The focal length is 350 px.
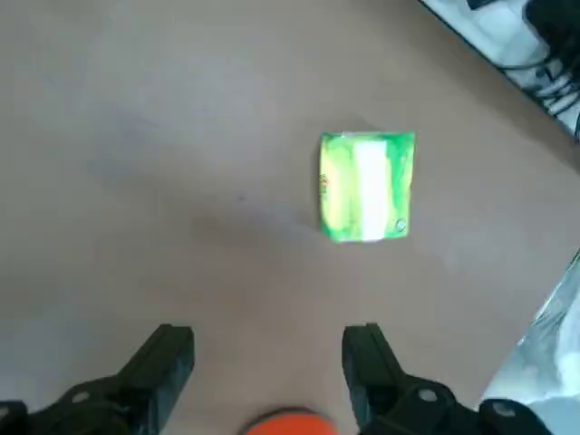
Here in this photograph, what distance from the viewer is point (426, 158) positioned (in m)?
0.49

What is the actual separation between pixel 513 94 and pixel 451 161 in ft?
0.43

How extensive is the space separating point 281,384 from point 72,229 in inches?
13.81

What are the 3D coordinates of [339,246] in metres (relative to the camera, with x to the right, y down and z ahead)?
(0.065, 0.036, 0.488)

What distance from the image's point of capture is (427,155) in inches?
19.24

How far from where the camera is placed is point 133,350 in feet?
1.48

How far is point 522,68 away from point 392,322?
0.41 m

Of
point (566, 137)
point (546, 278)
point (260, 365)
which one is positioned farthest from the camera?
point (546, 278)

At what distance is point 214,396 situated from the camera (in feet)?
1.62

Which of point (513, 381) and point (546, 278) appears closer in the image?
point (546, 278)

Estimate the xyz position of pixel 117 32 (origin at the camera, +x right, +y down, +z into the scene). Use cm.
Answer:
(-18.6, -20.1, 36.9)

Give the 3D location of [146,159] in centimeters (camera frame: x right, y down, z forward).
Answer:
(-17.0, -7.1, 40.5)

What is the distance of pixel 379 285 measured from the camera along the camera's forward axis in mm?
517

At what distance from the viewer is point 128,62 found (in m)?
0.38

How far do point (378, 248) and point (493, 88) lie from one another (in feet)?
0.91

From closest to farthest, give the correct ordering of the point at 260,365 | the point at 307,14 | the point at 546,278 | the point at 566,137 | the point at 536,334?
the point at 307,14
the point at 260,365
the point at 566,137
the point at 546,278
the point at 536,334

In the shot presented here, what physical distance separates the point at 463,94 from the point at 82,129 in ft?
1.58

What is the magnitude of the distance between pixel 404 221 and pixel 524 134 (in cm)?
25.5

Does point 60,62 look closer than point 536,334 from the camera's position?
Yes

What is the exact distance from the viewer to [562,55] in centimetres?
46.5

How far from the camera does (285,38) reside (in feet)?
1.34

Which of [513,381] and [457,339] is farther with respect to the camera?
[513,381]

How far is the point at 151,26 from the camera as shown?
1.232 feet
